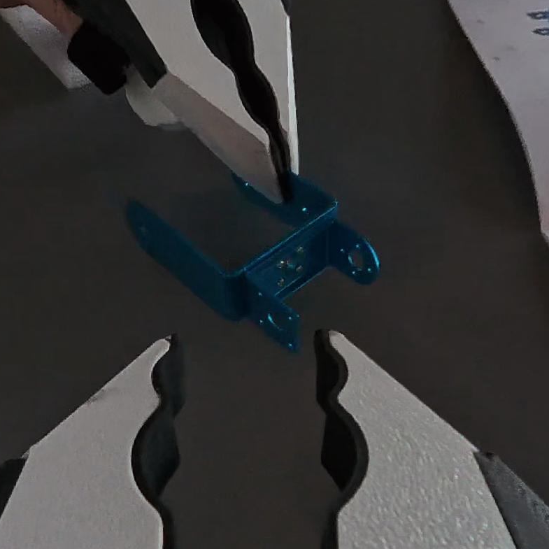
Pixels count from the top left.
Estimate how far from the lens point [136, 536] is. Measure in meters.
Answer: about 0.072m
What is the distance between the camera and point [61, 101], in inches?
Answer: about 11.8in
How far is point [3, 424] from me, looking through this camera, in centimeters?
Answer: about 19.7cm
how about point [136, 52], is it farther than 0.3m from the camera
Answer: no
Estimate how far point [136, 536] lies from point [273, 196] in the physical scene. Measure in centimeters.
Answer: about 18.1cm
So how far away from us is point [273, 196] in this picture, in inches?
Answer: about 9.4in
